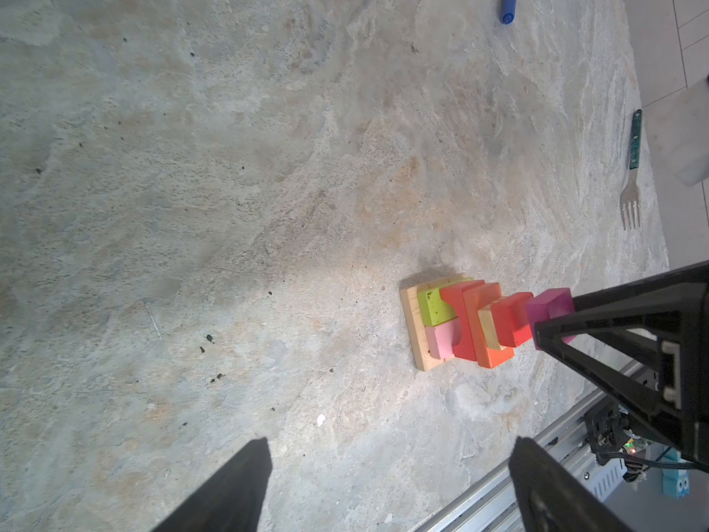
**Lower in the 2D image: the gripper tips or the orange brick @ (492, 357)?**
the gripper tips

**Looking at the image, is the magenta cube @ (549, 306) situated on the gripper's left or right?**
right

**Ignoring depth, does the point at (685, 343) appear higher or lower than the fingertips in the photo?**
higher

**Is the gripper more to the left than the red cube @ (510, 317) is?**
yep

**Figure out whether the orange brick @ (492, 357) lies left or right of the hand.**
right

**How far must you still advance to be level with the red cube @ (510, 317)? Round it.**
11 centimeters

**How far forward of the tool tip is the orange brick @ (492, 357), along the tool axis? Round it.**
12 centimeters

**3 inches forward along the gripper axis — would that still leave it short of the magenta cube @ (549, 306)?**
yep

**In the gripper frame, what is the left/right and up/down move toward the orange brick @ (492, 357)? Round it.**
right 8 centimeters / down 7 centimeters

